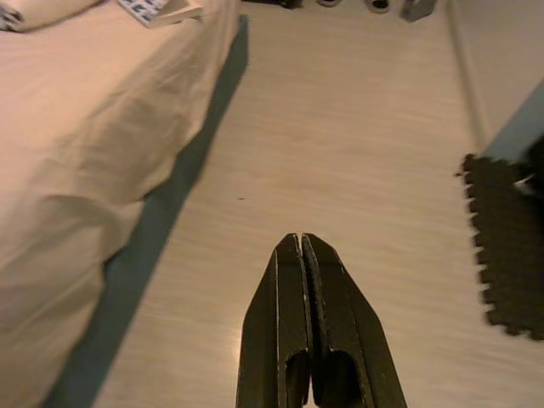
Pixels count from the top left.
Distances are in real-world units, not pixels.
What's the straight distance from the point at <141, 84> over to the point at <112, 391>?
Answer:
roughly 26 inches
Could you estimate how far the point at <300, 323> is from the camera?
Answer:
roughly 3 inches
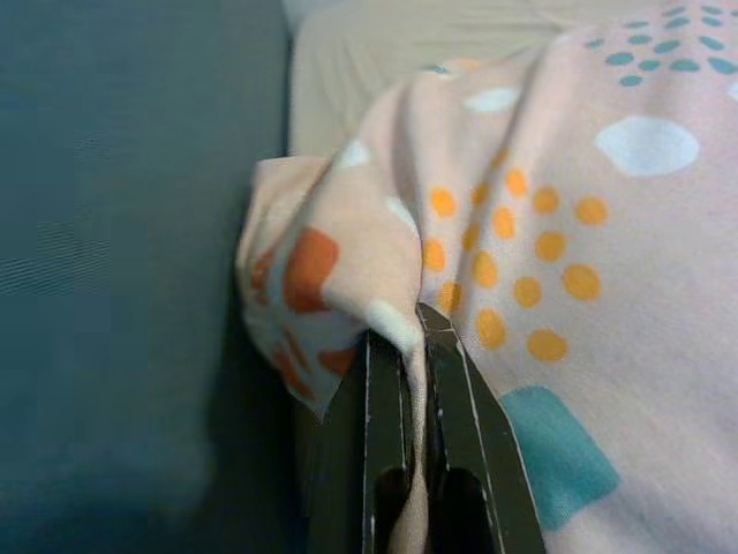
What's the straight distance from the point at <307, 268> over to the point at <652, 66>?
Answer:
roughly 5 inches
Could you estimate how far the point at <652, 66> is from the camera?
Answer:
roughly 5 inches
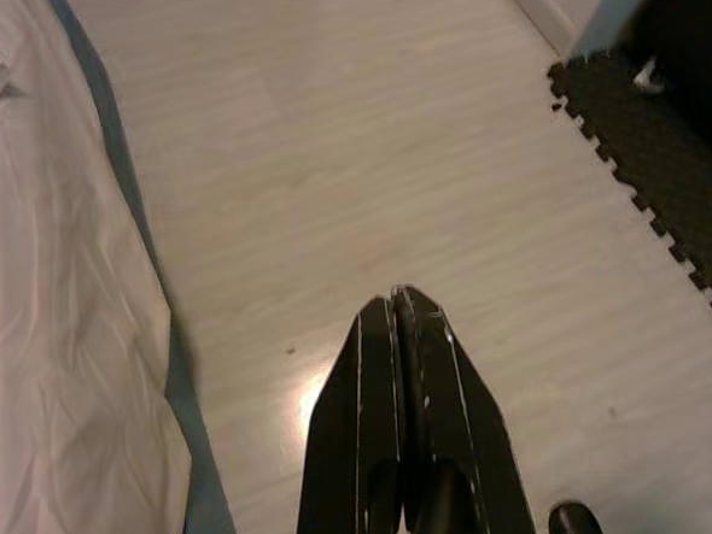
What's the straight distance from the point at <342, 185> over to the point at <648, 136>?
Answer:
roughly 23 inches
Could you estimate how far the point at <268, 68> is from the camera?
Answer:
roughly 39 inches
